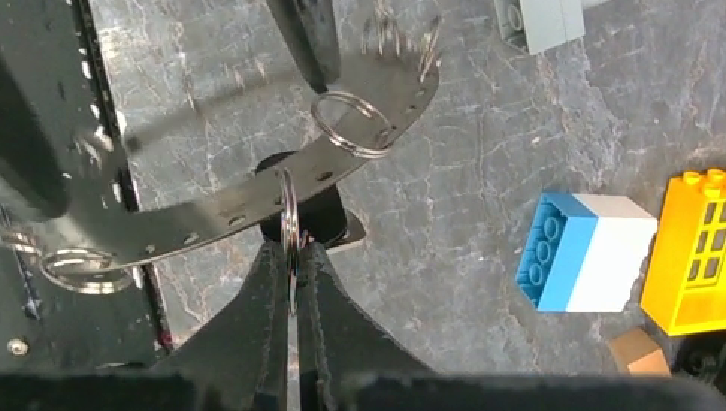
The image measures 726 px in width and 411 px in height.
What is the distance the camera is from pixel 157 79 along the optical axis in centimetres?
30.8

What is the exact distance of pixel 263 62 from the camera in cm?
31.6

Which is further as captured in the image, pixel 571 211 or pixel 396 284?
pixel 396 284

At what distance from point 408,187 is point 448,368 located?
14.3 cm

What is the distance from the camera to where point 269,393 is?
0.223ft

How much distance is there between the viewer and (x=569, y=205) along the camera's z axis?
0.382 metres

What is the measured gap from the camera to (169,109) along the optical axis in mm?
316

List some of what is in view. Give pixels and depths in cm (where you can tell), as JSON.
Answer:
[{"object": "thin silver keyring", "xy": [289, 212]}, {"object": "blue-and-white brick", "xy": [587, 251], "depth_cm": 38.0}, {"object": "yellow grid block", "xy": [722, 247], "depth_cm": 42.3}]

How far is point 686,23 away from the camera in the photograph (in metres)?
0.364

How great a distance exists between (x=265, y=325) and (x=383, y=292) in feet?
1.013

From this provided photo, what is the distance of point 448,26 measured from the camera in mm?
332

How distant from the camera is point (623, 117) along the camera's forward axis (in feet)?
1.254

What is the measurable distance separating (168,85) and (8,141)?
0.233 meters

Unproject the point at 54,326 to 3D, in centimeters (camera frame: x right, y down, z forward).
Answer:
(-17.5, 6.9, 35.4)

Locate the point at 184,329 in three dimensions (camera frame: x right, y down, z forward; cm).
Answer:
(-10.7, 7.4, 37.9)

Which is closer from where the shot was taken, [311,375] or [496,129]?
[311,375]

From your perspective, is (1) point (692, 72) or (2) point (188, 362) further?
(1) point (692, 72)

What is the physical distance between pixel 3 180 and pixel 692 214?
391mm
